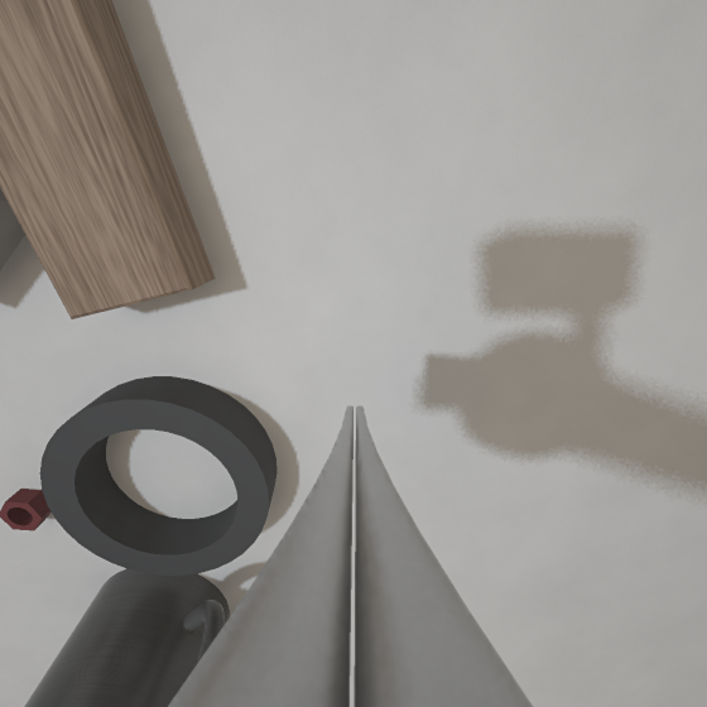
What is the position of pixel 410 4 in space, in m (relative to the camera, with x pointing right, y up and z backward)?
(0.021, 0.125, -0.129)

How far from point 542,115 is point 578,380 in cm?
12.3

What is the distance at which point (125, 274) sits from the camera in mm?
131

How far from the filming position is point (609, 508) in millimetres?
216

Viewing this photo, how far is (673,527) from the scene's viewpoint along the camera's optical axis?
0.732ft

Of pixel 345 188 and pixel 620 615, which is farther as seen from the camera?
pixel 620 615

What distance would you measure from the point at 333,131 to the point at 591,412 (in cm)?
18.7

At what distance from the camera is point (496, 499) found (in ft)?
0.692

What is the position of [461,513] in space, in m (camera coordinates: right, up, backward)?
(0.064, -0.095, -0.214)

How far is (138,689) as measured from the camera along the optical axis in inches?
6.57

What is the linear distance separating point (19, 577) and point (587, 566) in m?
0.358

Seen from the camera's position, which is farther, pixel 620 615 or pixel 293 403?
pixel 620 615

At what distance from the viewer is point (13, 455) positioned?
190 millimetres

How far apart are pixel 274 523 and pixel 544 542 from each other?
6.60 inches

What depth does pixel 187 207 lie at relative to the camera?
147mm

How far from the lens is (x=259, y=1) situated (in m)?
0.127

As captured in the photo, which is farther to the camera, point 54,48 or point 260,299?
point 260,299
